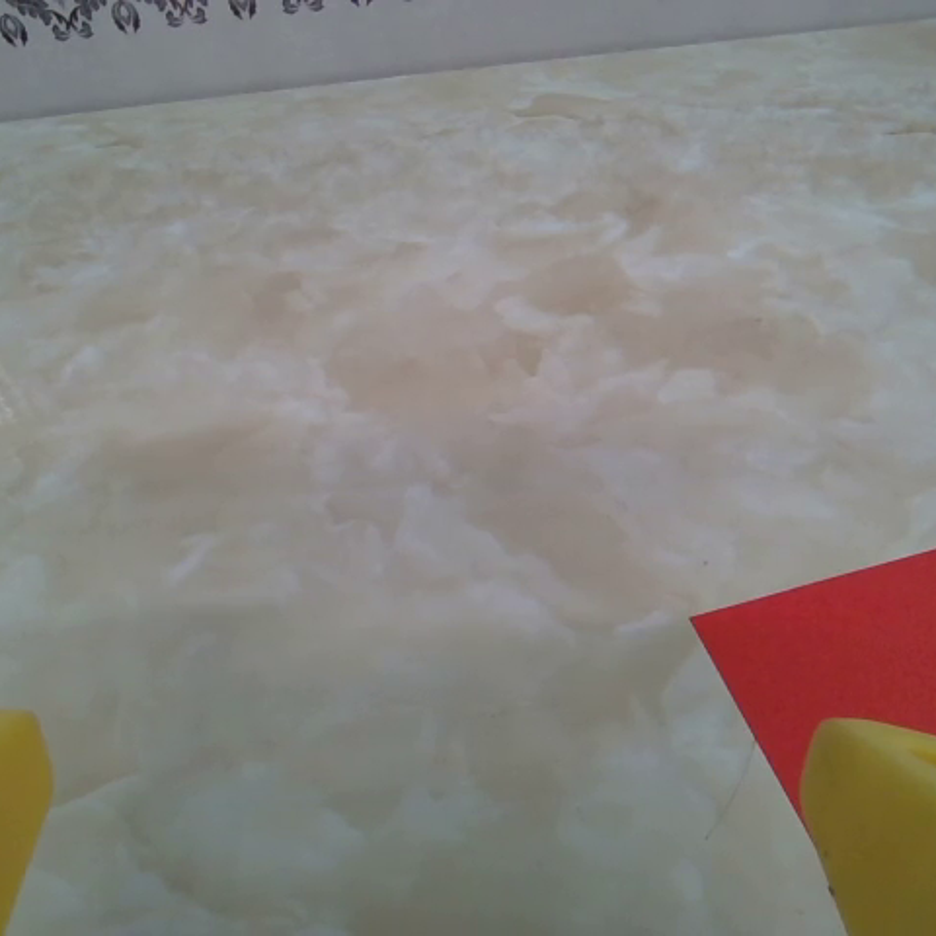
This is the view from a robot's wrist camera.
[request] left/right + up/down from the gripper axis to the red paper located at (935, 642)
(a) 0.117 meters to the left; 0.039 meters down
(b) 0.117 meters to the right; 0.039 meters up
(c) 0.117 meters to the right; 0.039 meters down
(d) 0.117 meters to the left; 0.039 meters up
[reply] (c) 0.117 meters to the right; 0.039 meters down
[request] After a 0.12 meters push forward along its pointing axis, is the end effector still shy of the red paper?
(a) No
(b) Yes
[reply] (a) No
